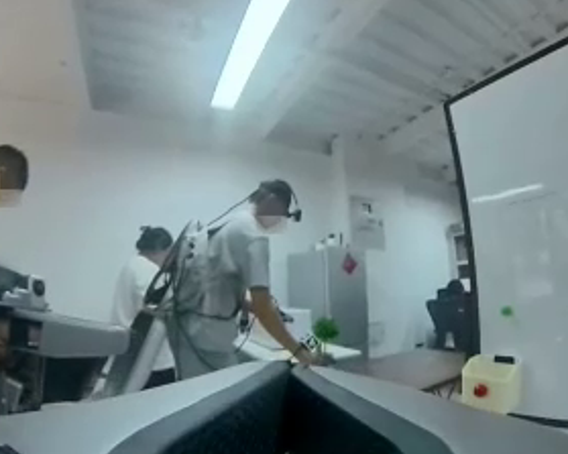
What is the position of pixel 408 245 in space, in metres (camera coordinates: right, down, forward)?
(2.375, 0.373, 5.664)

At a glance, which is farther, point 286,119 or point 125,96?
point 286,119

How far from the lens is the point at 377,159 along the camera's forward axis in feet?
18.795

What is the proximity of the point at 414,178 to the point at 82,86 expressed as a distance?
6.186m

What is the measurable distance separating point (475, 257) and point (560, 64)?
835 millimetres

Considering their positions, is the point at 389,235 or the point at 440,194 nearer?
the point at 389,235

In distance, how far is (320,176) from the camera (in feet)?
17.833

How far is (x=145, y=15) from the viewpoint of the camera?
273.9cm

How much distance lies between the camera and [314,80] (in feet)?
11.772

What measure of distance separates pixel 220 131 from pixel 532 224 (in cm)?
456.6

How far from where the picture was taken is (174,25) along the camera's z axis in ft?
9.595

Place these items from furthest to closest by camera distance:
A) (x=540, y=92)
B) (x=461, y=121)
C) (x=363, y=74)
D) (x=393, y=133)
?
(x=393, y=133) → (x=363, y=74) → (x=461, y=121) → (x=540, y=92)

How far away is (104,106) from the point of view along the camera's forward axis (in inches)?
158.37

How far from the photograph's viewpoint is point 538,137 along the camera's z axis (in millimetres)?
926

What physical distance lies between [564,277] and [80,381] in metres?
1.296

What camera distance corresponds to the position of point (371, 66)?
137.95 inches

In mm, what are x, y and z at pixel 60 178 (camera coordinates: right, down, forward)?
(-3032, -614, 3605)

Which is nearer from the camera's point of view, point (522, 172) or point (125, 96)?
point (522, 172)

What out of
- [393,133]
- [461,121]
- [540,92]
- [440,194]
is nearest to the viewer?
[540,92]

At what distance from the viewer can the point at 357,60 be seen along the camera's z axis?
3397 mm

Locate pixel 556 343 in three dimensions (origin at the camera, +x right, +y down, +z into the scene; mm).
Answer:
(911, 409, 810)

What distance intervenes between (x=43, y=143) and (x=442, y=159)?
7484mm

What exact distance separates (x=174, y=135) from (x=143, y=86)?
0.857m
